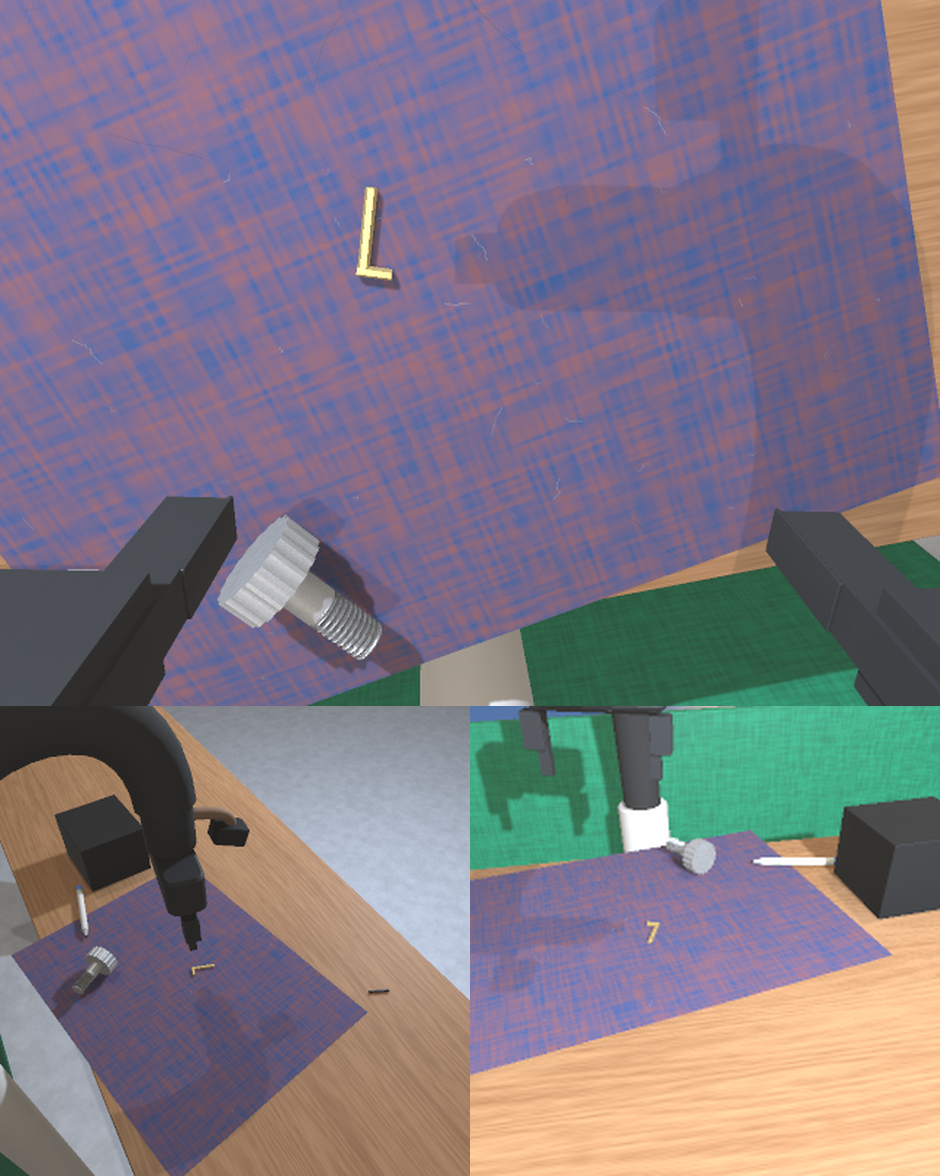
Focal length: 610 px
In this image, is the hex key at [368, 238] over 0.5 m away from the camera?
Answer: No
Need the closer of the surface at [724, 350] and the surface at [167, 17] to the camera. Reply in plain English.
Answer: Out of the surface at [724, 350] and the surface at [167, 17], closest to the camera is the surface at [167, 17].
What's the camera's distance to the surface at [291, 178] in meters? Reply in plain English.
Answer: Relative to the camera, the surface at [291, 178] sits at a depth of 0.261 m.
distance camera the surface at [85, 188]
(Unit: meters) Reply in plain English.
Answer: The surface at [85, 188] has a depth from the camera of 0.258 m.
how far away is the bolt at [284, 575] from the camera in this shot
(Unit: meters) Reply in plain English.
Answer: From where the picture was taken, the bolt at [284, 575] is about 0.275 m away.
